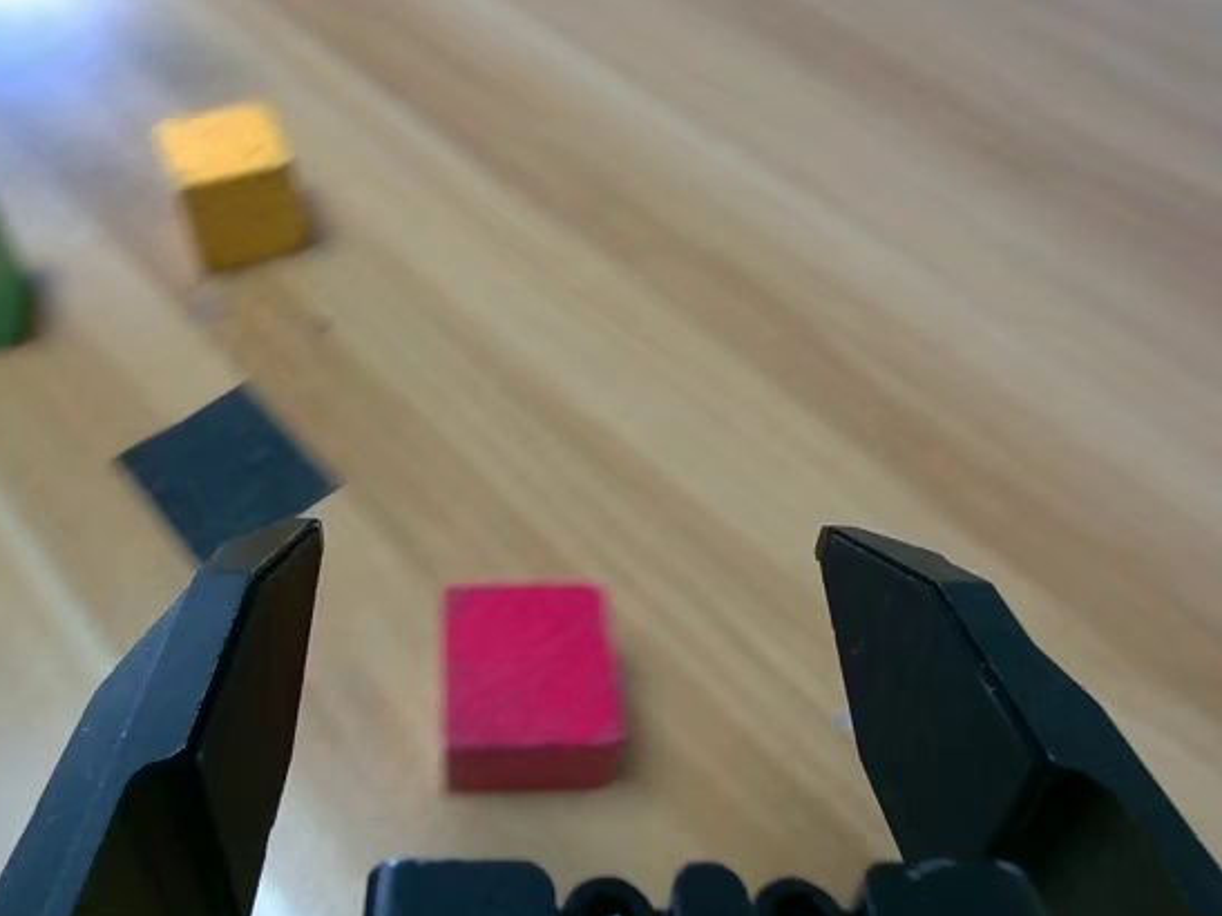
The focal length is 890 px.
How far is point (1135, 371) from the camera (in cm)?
30.6
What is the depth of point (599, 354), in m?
0.305
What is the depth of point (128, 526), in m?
0.258
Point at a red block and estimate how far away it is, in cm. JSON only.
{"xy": [532, 682], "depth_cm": 19.9}
